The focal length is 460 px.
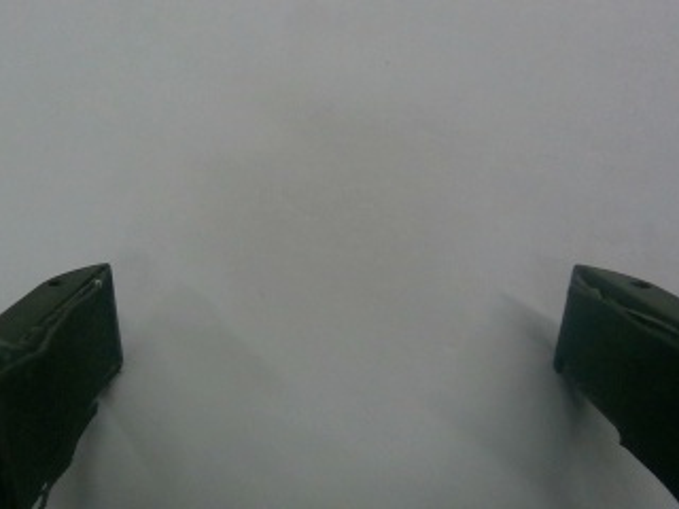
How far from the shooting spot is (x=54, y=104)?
0.132 m

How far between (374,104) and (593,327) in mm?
88

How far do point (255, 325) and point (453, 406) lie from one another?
5.3 cm

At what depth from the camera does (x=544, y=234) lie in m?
0.134

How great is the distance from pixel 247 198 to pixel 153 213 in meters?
0.027

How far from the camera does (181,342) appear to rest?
114 millimetres

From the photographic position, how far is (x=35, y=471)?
0.061m

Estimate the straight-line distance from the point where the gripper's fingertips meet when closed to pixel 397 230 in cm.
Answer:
2.9

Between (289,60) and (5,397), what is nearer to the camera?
(5,397)

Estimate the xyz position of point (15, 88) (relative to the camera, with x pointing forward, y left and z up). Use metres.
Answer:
(0.133, 0.101, 0.052)

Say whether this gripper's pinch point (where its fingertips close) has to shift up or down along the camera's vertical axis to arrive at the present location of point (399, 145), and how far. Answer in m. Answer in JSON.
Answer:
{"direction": "up", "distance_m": 0.041}

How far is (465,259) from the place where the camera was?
0.425 feet

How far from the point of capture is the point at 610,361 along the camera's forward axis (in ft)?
0.266

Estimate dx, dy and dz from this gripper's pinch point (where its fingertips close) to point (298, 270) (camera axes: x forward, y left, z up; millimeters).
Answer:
(12, 9, 4)

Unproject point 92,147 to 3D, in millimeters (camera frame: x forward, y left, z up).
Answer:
(130, 73, 32)

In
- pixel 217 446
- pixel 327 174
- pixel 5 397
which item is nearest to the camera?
pixel 5 397

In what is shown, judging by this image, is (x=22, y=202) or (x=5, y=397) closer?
(x=5, y=397)

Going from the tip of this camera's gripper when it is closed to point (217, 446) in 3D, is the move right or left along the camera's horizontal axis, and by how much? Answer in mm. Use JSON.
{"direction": "left", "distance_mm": 27}

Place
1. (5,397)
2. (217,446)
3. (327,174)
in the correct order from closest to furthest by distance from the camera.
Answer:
(5,397)
(217,446)
(327,174)

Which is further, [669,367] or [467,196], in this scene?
[467,196]

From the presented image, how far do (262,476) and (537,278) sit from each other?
88 mm

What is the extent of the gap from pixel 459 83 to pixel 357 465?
113 millimetres

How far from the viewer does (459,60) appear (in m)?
0.149

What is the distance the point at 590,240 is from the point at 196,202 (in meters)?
0.111

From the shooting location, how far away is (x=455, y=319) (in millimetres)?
124

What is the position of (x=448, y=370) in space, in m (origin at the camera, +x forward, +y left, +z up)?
(0.119, -0.027, -0.029)

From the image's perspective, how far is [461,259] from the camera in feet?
0.425
